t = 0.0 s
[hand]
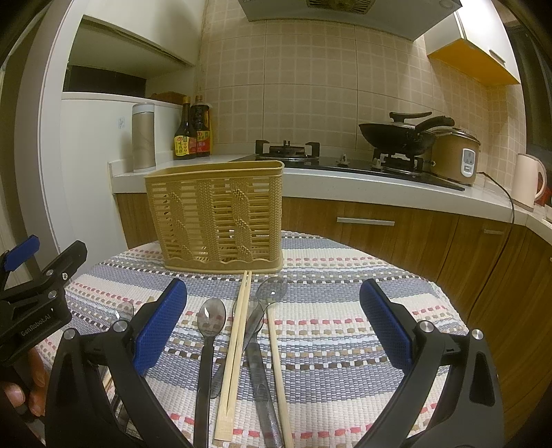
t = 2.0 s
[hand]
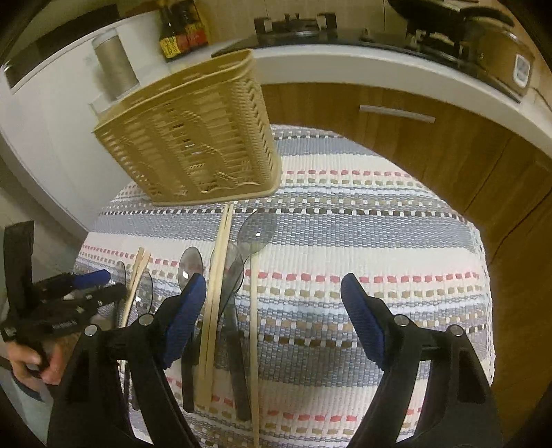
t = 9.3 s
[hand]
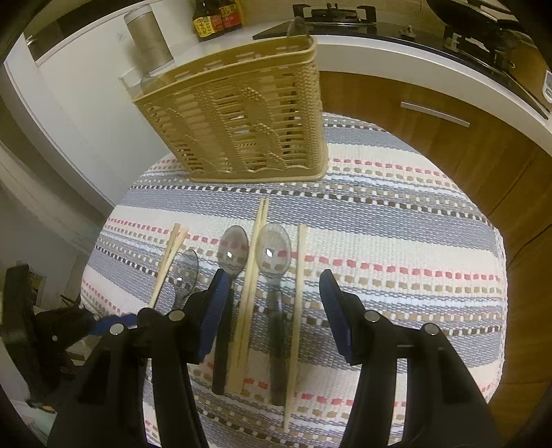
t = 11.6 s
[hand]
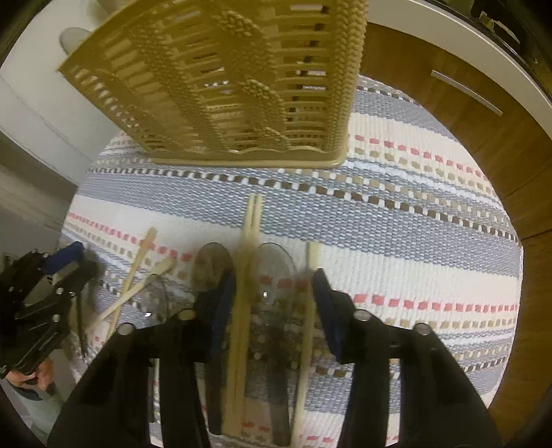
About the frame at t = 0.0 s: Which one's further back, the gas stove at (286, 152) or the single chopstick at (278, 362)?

The gas stove.

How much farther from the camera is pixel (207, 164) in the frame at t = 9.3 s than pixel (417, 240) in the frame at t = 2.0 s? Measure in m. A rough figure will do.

0.06 metres.

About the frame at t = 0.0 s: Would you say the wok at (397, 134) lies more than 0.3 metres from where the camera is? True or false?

True.

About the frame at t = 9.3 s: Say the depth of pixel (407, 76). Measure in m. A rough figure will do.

Approx. 0.22 metres.

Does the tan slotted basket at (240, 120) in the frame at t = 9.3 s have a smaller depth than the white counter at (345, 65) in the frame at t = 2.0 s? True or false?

True.

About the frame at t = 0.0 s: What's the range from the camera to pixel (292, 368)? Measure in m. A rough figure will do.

Approx. 0.16 metres.

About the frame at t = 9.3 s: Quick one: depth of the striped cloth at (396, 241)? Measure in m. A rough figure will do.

Approx. 0.18 metres.

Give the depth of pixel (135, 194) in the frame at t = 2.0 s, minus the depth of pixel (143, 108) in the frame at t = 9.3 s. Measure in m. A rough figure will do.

0.13 metres.

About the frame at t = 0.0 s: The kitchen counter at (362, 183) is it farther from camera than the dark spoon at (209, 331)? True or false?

True.

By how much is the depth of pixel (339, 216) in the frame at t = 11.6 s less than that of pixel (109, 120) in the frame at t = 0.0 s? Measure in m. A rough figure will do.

0.28 metres.

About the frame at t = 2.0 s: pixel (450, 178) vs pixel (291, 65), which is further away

Pixel (450, 178).

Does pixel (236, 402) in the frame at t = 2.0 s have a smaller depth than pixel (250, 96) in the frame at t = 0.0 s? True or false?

True.

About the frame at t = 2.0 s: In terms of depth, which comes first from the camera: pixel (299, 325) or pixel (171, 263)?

Pixel (299, 325).

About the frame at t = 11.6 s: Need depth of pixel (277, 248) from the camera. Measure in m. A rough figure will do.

Approx. 0.15 metres.

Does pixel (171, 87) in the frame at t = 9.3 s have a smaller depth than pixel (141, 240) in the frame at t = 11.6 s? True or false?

True.

